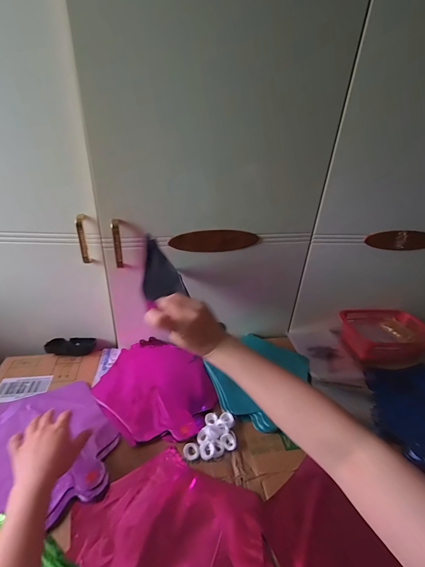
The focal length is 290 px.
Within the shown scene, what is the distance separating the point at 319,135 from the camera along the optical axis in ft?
1.926

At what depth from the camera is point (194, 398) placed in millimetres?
623

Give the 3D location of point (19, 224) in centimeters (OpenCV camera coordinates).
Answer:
(-66.6, -20.3, 100.4)

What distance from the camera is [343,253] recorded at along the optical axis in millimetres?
1143

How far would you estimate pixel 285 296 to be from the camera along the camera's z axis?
2.731ft

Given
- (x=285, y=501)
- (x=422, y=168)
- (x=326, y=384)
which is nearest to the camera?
(x=285, y=501)

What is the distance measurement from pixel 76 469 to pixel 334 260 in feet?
3.628

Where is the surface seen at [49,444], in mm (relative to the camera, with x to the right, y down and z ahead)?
(-225, 223, 402)

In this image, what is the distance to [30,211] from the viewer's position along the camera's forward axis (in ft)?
3.355

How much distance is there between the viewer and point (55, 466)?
0.378m

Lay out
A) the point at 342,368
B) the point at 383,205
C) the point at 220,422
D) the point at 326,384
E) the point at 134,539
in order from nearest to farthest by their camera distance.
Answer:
1. the point at 134,539
2. the point at 220,422
3. the point at 326,384
4. the point at 342,368
5. the point at 383,205

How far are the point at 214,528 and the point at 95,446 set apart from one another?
23.5 cm

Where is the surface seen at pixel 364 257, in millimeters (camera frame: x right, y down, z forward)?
(552, -94, 1059)

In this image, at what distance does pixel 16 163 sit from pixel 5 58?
11.37 inches

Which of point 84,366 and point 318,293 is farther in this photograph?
point 318,293

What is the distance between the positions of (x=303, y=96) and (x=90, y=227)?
1.672 ft

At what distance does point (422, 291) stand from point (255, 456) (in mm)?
775

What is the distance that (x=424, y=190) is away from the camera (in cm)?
102.4

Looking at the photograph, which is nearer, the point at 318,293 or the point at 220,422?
the point at 220,422

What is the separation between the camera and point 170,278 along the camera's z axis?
573 millimetres

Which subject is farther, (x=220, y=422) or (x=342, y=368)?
(x=342, y=368)

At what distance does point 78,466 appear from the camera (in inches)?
18.81

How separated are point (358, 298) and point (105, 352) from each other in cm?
100.1
